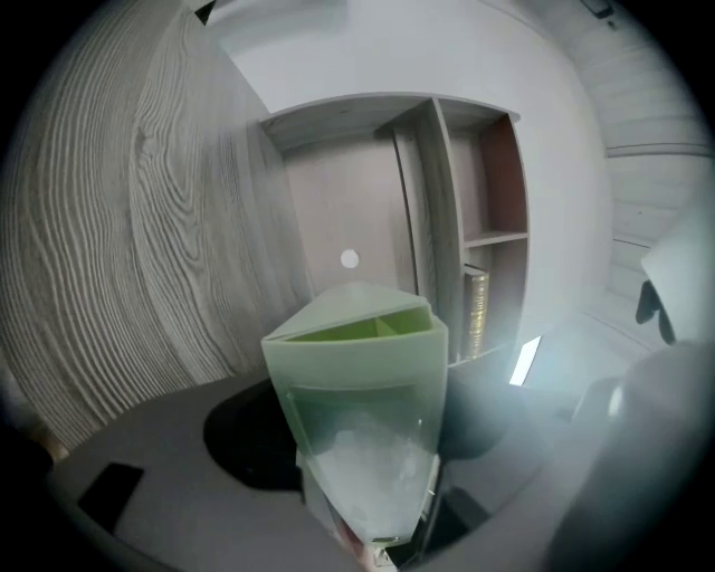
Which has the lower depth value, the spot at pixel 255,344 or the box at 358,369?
The box at 358,369
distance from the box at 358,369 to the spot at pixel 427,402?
About 0.039 m
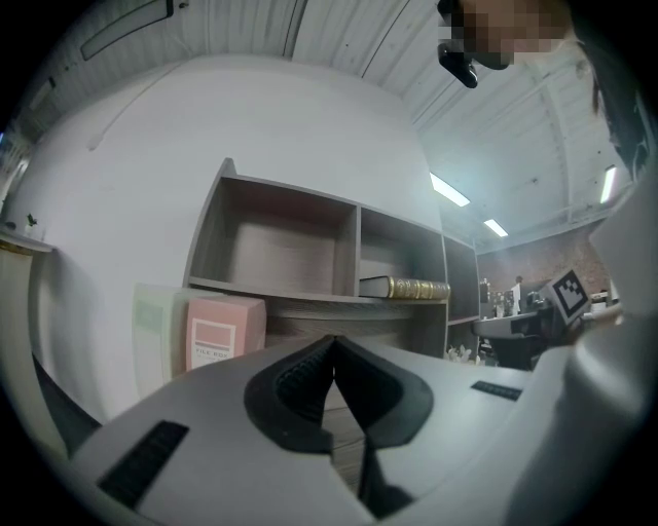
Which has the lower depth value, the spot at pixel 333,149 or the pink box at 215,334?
The pink box at 215,334
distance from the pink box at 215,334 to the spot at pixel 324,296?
About 0.187 m
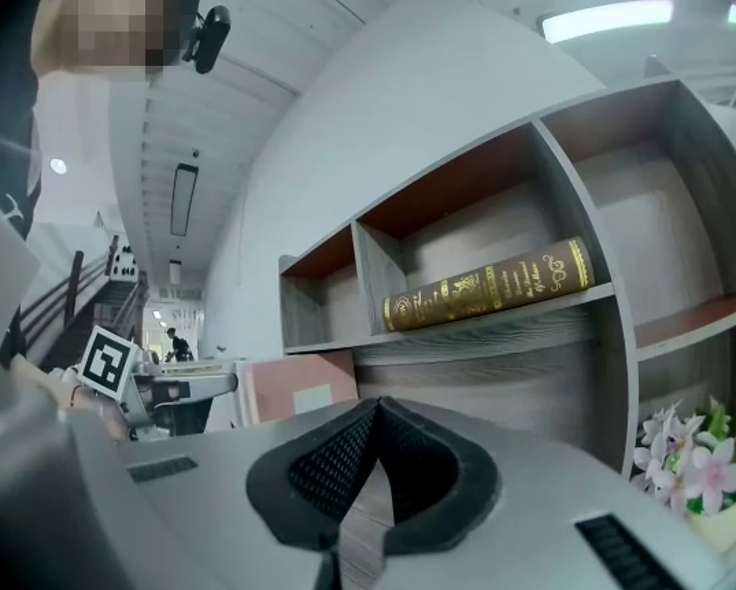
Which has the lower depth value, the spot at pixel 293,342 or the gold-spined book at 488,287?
The gold-spined book at 488,287
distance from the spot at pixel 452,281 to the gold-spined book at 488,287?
About 0.037 m
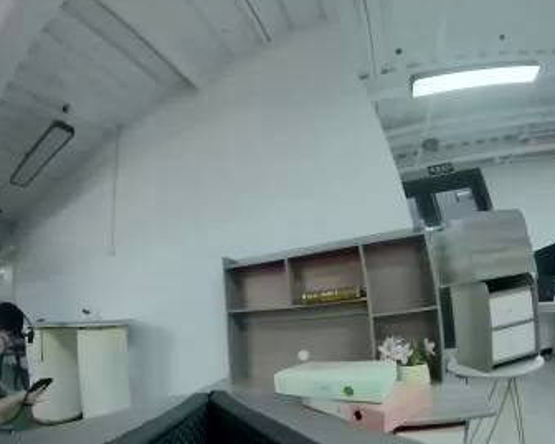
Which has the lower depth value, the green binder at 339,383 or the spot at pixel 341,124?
The green binder at 339,383
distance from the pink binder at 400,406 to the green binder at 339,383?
About 0.166 m
